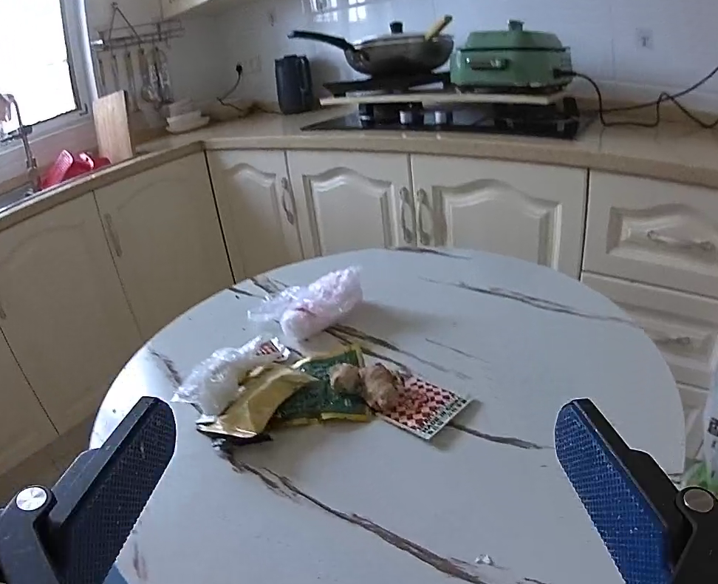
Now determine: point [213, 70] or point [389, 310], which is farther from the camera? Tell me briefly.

Point [213, 70] is further.

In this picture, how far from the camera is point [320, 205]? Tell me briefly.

The depth is 1.301 m.

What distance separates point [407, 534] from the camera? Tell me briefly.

Its depth is about 0.284 m.

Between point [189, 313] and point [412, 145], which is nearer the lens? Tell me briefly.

Point [189, 313] is closest.

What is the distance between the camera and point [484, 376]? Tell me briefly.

0.418 m, roughly.

